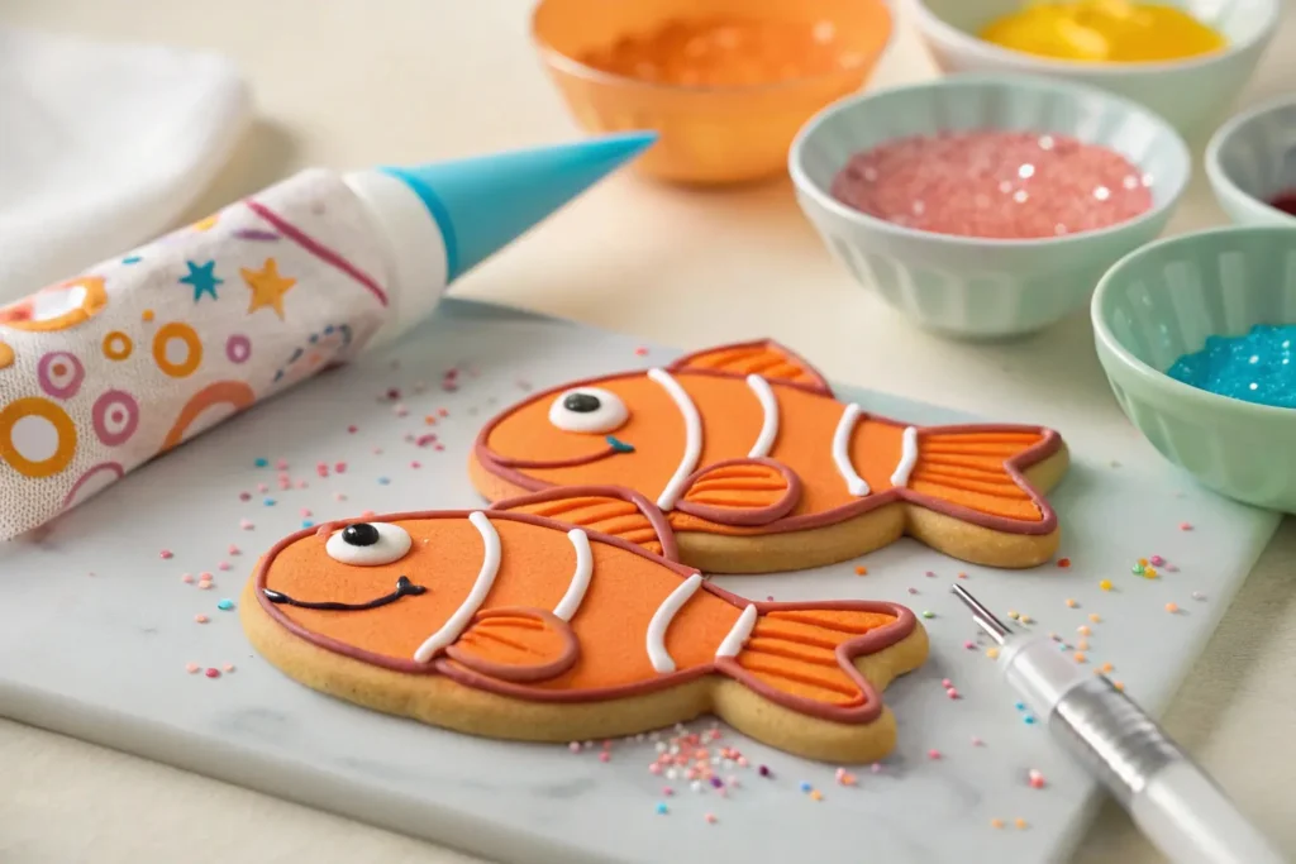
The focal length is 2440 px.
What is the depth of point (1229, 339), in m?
0.445
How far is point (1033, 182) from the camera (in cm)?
49.0
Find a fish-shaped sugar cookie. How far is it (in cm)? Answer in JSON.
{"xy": [572, 628], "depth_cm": 39.0}
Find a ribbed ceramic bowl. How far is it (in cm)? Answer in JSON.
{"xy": [972, 262], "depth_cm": 45.4}
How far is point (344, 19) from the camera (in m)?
0.642
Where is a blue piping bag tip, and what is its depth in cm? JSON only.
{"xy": [509, 191], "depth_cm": 48.7}
